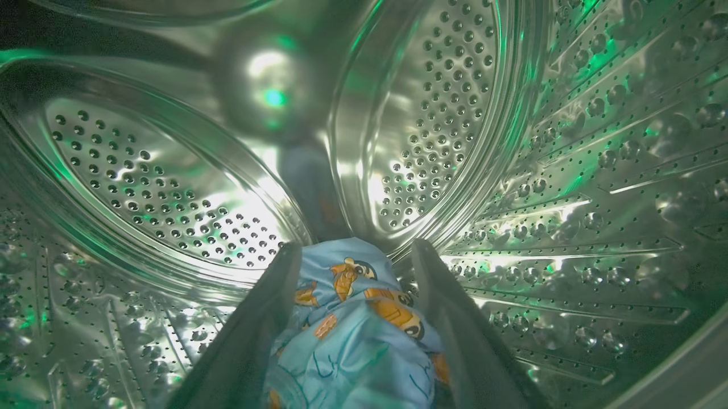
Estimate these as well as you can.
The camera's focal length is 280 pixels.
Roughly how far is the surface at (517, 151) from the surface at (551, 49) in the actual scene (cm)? 8.9
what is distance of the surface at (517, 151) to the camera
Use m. 0.258
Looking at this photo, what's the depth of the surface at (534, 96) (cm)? 24.3
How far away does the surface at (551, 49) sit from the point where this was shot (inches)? 8.8
